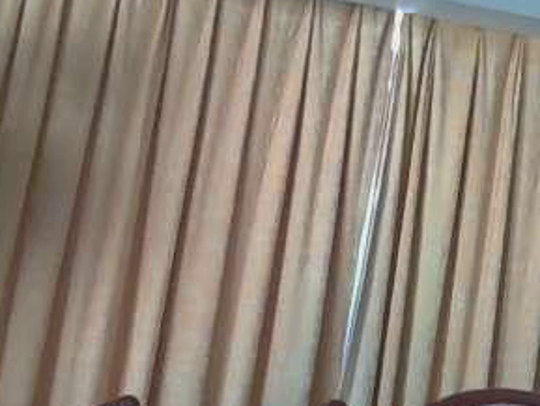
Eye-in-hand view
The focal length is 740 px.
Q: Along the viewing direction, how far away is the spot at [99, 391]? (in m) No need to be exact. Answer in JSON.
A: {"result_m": 2.35}
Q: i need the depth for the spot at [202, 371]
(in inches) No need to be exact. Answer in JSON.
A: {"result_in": 96}
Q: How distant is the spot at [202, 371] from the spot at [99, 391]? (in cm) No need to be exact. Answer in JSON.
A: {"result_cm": 35}
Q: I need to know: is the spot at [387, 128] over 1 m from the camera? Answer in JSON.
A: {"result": true}
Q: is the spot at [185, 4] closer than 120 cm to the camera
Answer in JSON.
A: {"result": false}
